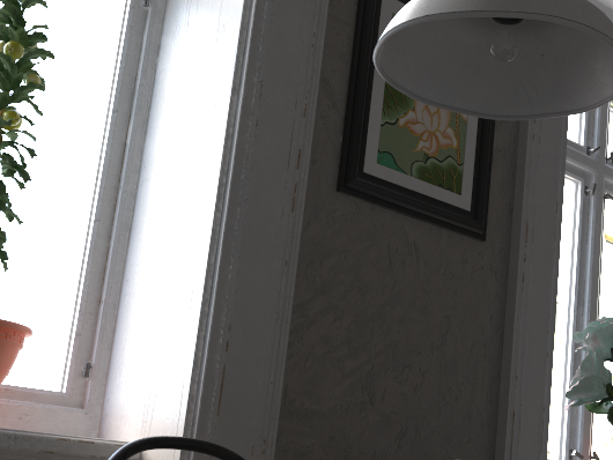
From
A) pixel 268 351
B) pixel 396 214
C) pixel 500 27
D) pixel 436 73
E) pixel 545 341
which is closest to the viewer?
pixel 500 27

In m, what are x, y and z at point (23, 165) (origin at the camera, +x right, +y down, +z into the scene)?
(-0.59, -0.13, 2.26)

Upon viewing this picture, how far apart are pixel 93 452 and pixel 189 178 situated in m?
0.63

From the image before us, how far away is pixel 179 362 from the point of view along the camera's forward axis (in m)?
2.22

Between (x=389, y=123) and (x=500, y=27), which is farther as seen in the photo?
(x=389, y=123)

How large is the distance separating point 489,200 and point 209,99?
86 centimetres

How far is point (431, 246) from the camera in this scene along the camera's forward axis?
8.70 feet

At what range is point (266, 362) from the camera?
7.40 feet

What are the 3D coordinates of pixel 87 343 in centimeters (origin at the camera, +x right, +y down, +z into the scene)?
(-50, 27, 247)

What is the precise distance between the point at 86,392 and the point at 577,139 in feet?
7.10

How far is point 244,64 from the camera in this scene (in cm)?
234

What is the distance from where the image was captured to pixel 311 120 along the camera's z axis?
2413mm

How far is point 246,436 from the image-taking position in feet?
7.23

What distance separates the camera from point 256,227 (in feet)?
7.50

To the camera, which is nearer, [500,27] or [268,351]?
[500,27]

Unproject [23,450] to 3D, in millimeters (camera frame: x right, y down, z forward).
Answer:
(-555, 438, 2114)

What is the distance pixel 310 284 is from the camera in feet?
7.85

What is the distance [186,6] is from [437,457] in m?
1.28

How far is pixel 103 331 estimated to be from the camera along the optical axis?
2.48m

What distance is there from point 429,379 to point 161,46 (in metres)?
1.07

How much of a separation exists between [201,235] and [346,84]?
0.56 metres

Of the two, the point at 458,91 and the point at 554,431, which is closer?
the point at 458,91

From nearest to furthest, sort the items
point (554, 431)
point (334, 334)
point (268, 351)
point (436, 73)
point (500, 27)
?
point (500, 27), point (436, 73), point (268, 351), point (334, 334), point (554, 431)
